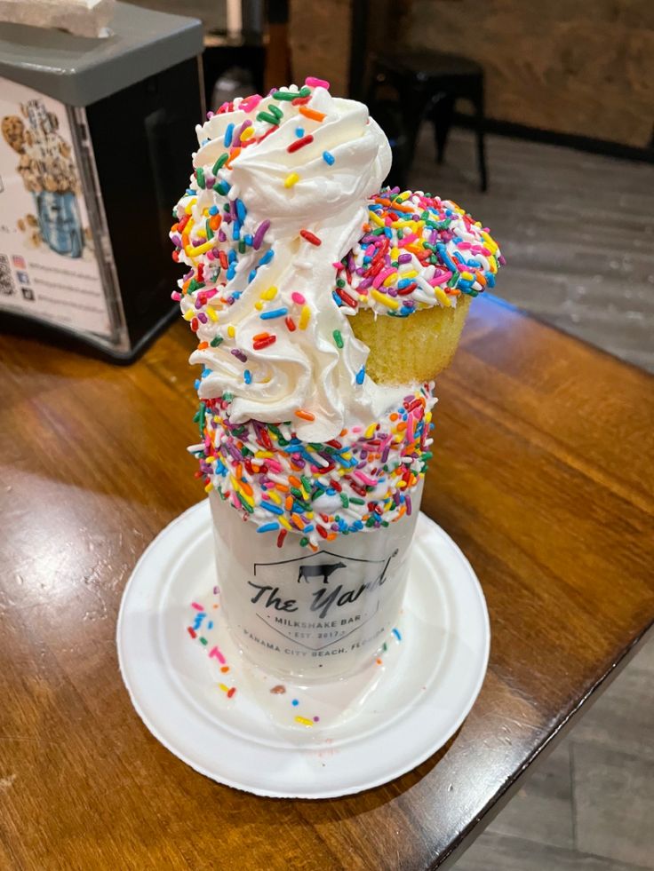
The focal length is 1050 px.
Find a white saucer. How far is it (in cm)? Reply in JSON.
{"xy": [299, 716], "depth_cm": 47.1}
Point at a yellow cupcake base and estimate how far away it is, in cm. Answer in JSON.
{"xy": [410, 342], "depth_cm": 39.3}
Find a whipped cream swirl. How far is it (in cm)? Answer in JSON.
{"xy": [282, 257], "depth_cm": 38.0}
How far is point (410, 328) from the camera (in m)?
0.389
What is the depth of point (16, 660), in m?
0.484
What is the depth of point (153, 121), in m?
0.635
